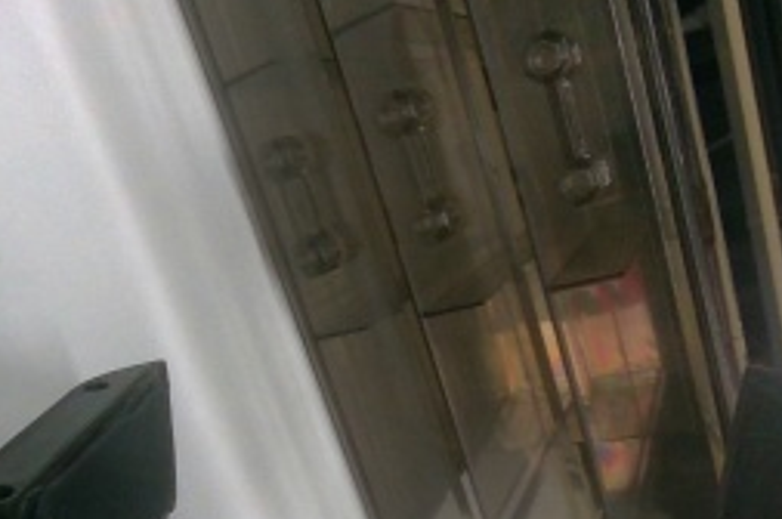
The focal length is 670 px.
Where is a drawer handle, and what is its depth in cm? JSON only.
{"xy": [406, 118], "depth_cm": 15.7}
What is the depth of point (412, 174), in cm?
16.1
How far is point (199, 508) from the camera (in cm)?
15.4
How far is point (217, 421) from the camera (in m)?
0.16
